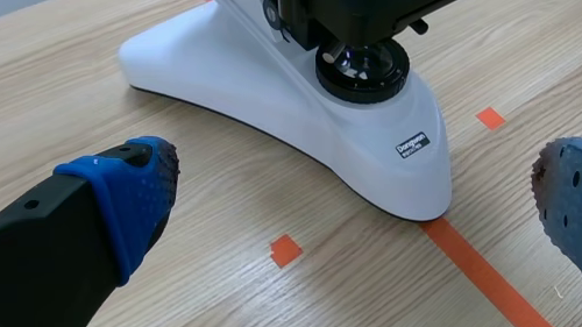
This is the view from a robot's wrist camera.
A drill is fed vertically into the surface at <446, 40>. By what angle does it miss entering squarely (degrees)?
0°.
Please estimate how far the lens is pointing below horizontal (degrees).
54°.
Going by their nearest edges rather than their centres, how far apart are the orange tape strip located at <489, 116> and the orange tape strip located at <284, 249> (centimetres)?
19.7cm.
